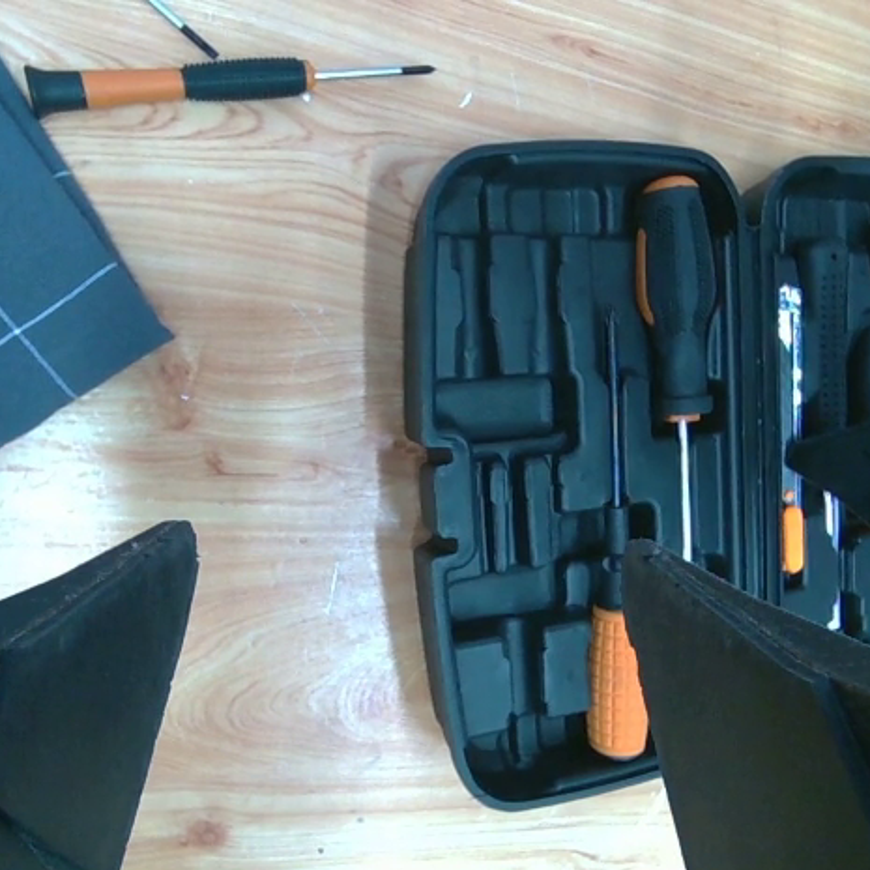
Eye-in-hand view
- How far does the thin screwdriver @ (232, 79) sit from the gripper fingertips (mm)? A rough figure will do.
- 189mm
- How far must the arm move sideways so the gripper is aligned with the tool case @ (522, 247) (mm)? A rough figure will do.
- 41mm right
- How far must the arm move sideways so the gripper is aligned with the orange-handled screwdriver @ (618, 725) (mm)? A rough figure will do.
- 86mm right
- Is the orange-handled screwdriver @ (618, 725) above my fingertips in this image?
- no
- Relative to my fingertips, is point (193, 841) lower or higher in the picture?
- lower
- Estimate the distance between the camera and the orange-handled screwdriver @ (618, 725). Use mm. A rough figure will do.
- 297mm
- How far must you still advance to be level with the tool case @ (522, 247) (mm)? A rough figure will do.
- 156mm
